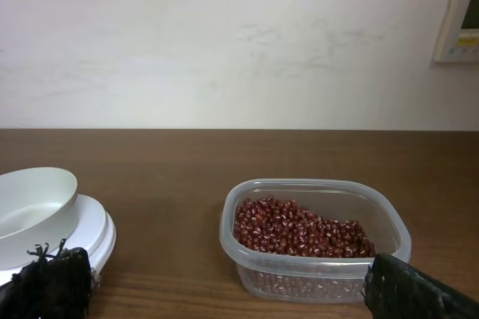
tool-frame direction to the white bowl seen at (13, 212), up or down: Down.
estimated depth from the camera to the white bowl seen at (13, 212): 32.3 centimetres.
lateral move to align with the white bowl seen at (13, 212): Left 24.9 centimetres.
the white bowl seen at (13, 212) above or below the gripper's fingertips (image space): Above.
